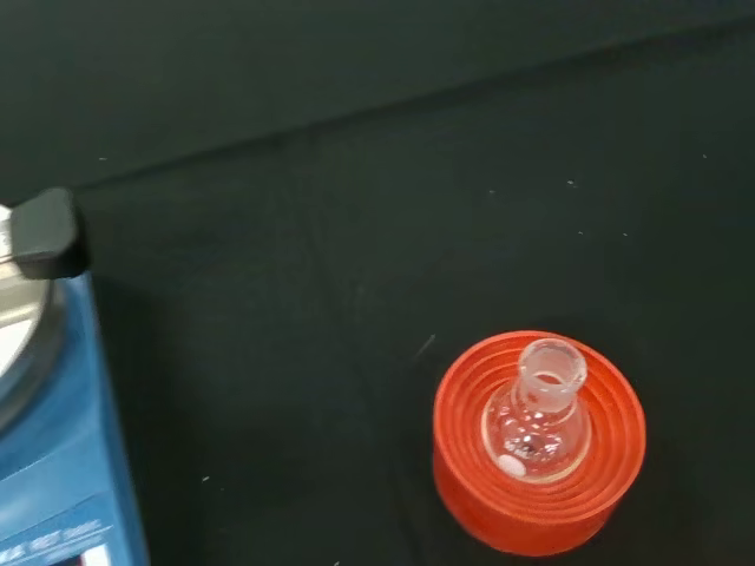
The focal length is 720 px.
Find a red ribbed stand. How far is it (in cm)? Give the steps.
Position in the image: (531, 519)
Opposite edges: (434, 443), (644, 443)
Apparent size = 644 − 434 = 210 px
Actual size ≈ 9.3 cm
Distance from the camera = focal length × actual size / apparent size = 720 × 9.3 / 210 = 31.9 cm
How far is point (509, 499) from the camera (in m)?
0.31
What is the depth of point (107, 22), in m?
0.61
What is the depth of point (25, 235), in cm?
32.6
